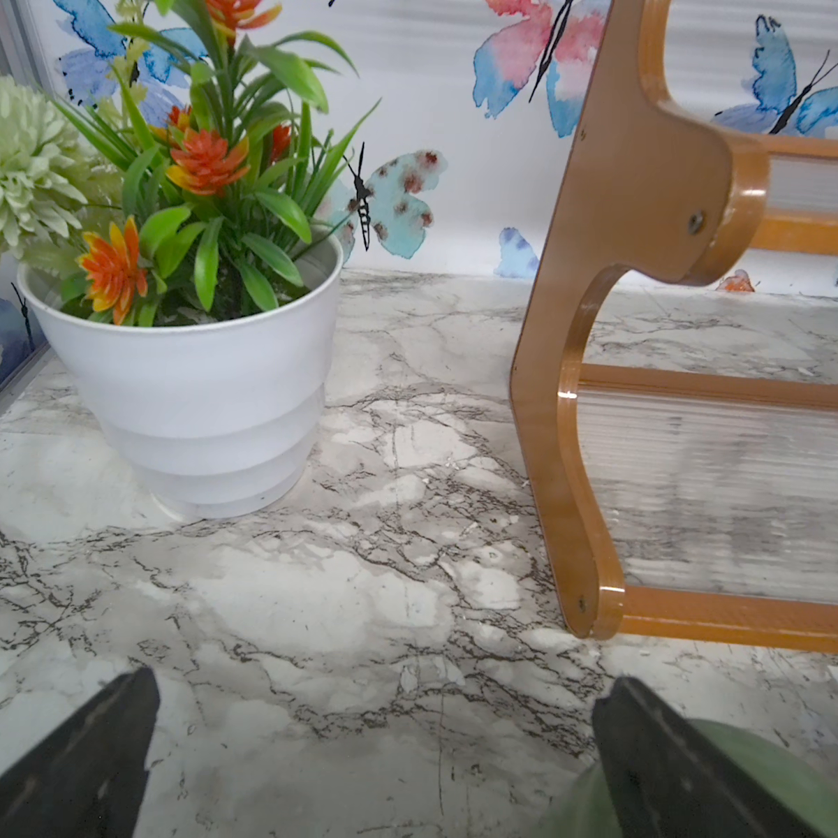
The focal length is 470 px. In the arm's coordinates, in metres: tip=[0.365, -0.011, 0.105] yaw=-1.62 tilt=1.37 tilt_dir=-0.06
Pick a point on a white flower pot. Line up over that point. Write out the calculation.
White flower pot: pixel (205, 399)
Where the gripper would land: (358, 835)
Error right in the image ~ -0.064 m
Error up in the image ~ 0.103 m
Image right, in the arm's axes = (cos(yaw), sin(yaw)) = (cos(-1.62), sin(-1.62)) = (-0.049, -0.999)
Image up, in the arm's axes = (-sin(yaw), cos(yaw)) = (0.999, -0.049)
Move = error right * image right + error up * image up = -0.064 * (-0.049, -0.999) + 0.103 * (0.999, -0.049) = (0.106, 0.059) m
New position = tip + move = (0.365, -0.011) + (0.106, 0.059) = (0.471, 0.048) m
Length of the move = sqrt(0.106**2 + 0.059**2) = 0.121 m
Lined up before moving (within 0.02 m)? 0.121 >= 0.02, so no
